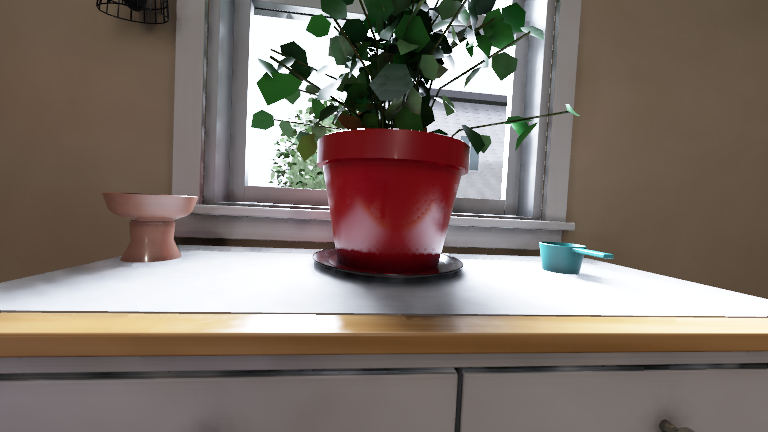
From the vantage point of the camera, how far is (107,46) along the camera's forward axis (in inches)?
25.11

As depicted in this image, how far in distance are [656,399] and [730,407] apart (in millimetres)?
90

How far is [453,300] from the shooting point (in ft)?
1.075

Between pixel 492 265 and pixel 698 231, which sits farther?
pixel 698 231

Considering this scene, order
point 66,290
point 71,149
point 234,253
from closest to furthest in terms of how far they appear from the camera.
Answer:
1. point 66,290
2. point 234,253
3. point 71,149

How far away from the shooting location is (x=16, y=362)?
0.225 meters

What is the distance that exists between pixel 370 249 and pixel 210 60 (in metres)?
0.618

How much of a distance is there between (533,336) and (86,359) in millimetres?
379

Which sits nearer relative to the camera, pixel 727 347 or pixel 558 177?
pixel 727 347

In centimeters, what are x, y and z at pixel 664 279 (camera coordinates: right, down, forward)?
(50.3, 11.4, 50.4)

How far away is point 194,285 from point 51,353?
0.128m

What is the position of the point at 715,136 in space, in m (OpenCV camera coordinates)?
(0.966, -0.232, 0.819)

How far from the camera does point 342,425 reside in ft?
0.829

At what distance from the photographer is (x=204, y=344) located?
0.222 metres

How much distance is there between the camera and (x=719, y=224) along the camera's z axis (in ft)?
2.729

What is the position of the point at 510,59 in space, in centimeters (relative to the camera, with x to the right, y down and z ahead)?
(18.4, -22.8, 41.0)

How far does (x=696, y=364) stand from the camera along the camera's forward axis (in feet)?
0.989

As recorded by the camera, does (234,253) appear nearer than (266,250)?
Yes

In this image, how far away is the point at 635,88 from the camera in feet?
2.575

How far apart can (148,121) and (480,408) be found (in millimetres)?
848

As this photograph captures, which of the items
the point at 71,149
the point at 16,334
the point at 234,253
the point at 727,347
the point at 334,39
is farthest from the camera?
the point at 71,149

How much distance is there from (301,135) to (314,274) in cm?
34.9

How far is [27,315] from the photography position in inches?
9.36
